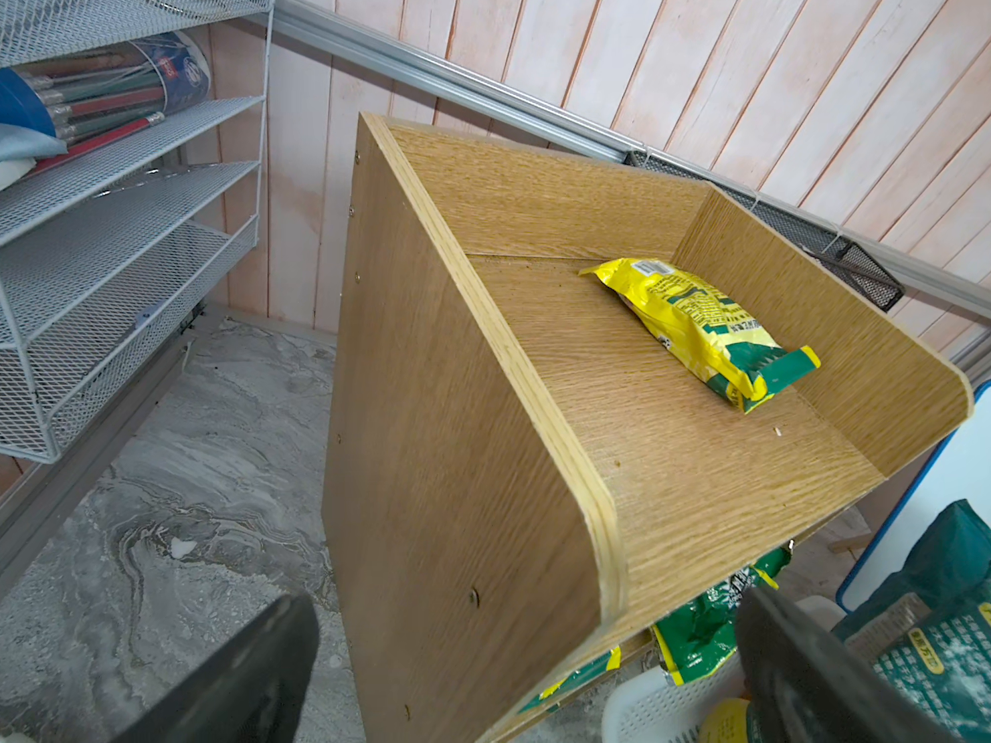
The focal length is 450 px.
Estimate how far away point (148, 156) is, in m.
0.321
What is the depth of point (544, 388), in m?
0.137
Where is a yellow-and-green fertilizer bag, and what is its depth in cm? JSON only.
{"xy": [723, 346], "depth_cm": 29.0}
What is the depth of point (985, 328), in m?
0.700
